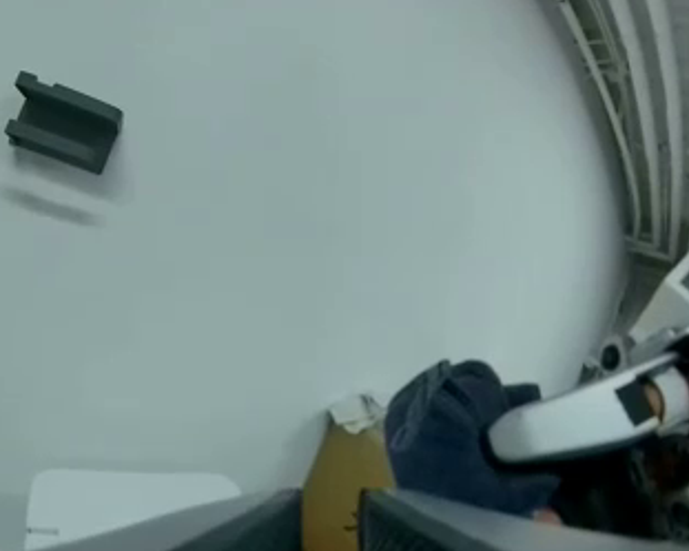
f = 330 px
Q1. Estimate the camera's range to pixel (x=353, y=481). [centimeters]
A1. It's about 79 centimeters away.

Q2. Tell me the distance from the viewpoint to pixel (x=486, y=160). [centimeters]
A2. It's about 110 centimeters away.

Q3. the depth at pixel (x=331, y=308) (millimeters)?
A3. It's 847 millimeters away.

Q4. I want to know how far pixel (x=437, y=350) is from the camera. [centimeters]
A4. 115 centimeters from the camera.

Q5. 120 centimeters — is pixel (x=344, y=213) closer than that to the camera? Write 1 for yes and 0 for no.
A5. 1

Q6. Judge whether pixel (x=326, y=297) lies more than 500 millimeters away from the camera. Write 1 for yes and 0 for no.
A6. 1

